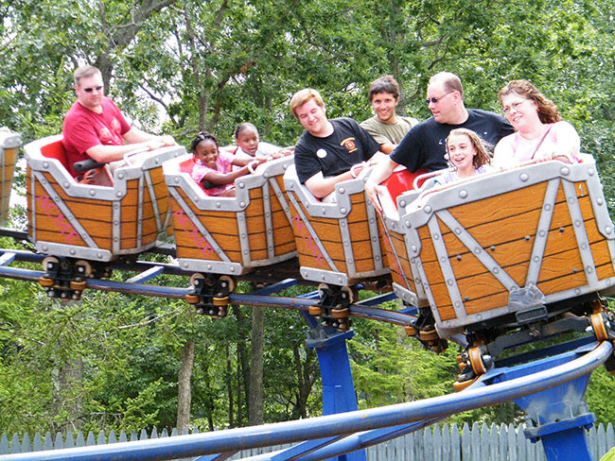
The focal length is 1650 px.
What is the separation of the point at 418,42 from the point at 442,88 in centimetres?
1483

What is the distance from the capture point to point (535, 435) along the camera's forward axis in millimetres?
4754

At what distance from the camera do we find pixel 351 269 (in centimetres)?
676

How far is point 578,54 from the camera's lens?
69.0 ft

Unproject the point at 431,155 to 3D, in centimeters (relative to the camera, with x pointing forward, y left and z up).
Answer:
(612, -46, 28)

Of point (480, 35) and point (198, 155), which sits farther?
point (480, 35)

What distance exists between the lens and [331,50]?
71.4 ft

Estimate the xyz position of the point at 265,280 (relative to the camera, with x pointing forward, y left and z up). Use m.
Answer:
(8.68, 0.22, -0.26)

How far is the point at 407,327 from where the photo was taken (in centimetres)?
656

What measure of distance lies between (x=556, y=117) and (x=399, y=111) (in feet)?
50.2

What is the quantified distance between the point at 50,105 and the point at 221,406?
14509 mm

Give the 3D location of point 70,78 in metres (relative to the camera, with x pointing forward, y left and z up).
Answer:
(19.47, 2.80, 1.79)

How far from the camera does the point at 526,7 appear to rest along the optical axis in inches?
808

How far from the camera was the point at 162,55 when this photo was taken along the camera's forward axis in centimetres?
1941

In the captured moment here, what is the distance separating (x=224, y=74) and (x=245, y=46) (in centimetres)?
44

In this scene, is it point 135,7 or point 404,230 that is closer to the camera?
point 404,230

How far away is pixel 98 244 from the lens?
8.37 metres

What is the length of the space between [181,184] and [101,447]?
535cm

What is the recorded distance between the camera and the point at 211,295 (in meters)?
8.26

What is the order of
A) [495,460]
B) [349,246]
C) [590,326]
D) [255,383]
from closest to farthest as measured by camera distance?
[590,326] → [349,246] → [495,460] → [255,383]

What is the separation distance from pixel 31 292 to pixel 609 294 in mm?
15516

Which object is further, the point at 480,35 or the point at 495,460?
the point at 480,35

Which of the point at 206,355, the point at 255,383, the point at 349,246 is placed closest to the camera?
the point at 349,246
